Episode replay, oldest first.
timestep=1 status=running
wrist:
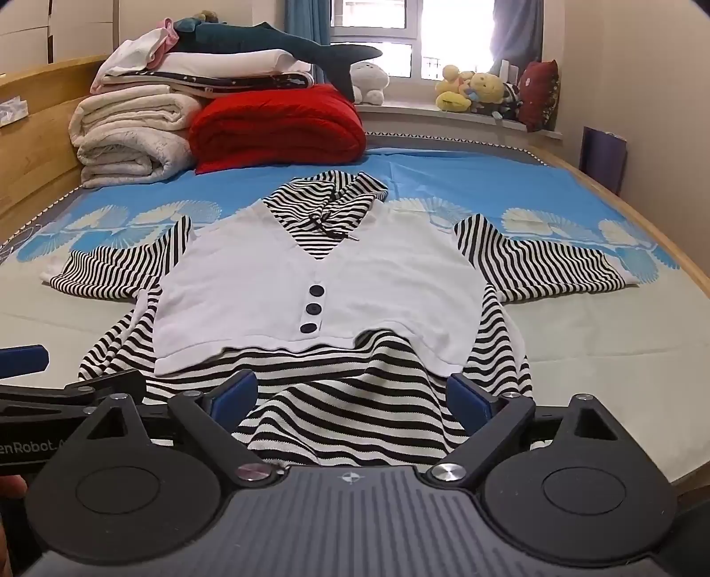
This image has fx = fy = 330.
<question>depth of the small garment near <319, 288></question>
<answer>45.6 cm</answer>
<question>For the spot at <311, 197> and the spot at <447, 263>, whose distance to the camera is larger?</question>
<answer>the spot at <311, 197></answer>
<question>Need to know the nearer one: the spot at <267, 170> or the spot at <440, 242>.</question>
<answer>the spot at <440, 242></answer>
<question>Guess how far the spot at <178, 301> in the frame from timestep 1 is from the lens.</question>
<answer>43.2 cm</answer>
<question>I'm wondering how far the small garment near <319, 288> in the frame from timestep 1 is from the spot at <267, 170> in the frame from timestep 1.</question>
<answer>64.9 cm</answer>
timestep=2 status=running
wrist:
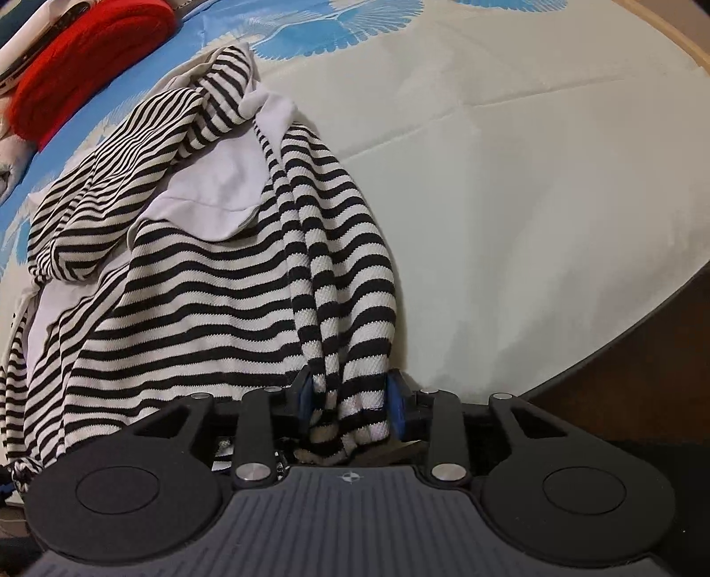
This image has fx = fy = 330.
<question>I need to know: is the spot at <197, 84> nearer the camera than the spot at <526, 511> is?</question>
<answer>no</answer>
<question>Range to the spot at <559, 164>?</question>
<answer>19.9 cm</answer>
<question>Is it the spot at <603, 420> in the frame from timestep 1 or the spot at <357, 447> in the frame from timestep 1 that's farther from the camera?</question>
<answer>the spot at <357, 447> in the frame from timestep 1</answer>
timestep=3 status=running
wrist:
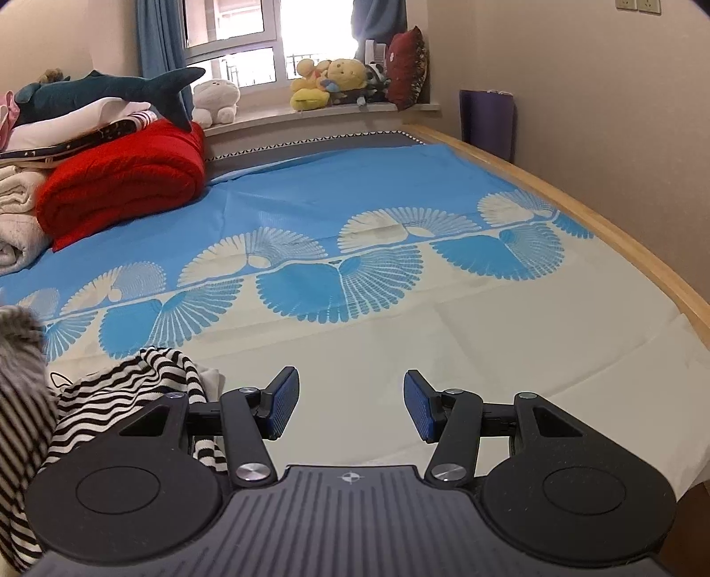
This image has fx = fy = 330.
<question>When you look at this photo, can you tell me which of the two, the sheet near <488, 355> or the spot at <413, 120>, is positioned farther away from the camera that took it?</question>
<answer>the spot at <413, 120></answer>
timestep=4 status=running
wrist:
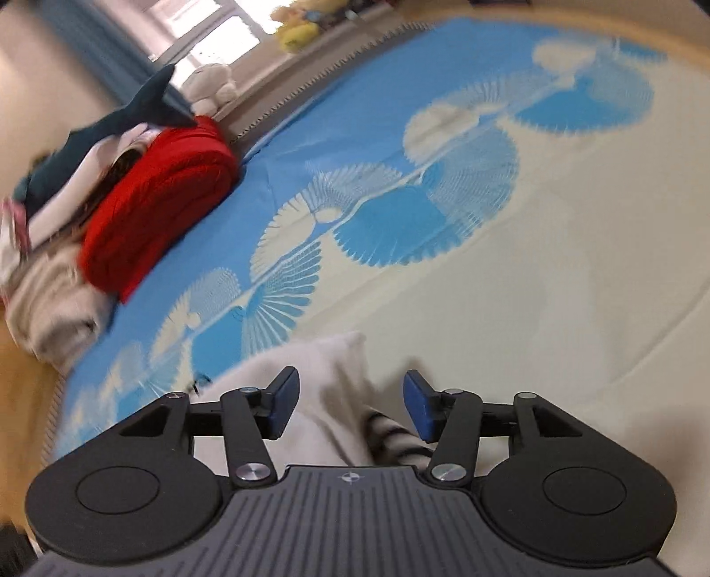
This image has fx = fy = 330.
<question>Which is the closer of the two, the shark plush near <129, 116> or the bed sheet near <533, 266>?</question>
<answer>the bed sheet</answer>
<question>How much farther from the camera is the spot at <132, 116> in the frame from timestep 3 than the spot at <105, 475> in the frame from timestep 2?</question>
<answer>69.0 cm</answer>
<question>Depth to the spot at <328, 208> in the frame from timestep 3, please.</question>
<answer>71.2 cm</answer>
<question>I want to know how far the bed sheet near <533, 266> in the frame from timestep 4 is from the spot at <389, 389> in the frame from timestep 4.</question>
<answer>17.1 cm</answer>
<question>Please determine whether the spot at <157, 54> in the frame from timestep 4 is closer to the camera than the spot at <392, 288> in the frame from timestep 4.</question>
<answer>no</answer>
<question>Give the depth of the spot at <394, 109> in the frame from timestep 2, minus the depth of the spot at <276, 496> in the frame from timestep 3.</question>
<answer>20.6 cm</answer>
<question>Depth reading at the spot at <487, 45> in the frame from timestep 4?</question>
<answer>57.7 cm</answer>
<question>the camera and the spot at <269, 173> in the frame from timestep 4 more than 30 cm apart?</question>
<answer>yes</answer>
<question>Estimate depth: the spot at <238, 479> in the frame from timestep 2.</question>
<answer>5.5 cm</answer>
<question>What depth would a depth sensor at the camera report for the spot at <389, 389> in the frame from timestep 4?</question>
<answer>28.4 cm</answer>
